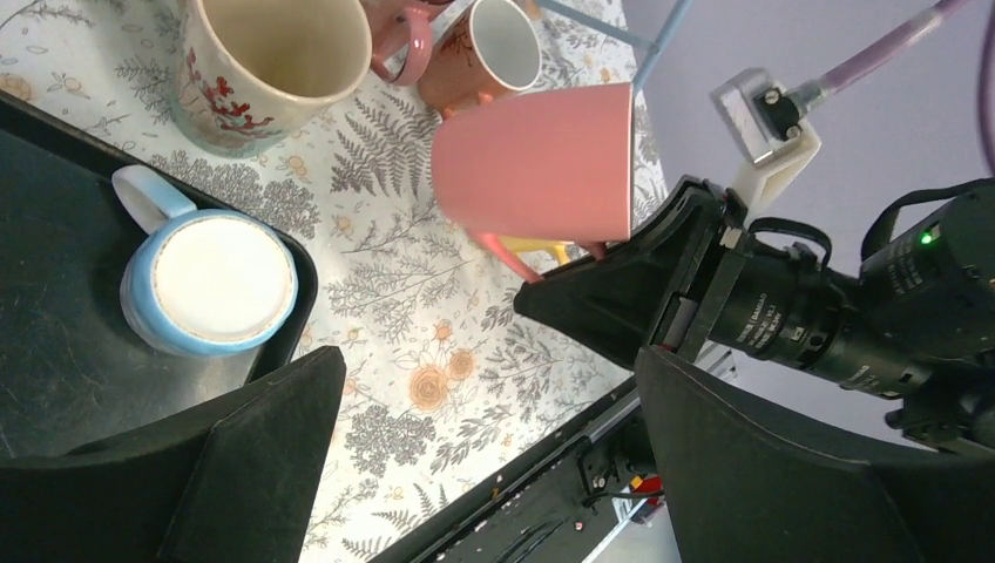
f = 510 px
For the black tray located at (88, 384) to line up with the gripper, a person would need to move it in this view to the right.
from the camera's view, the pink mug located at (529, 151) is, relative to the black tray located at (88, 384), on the right.
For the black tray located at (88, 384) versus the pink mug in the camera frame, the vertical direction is down.
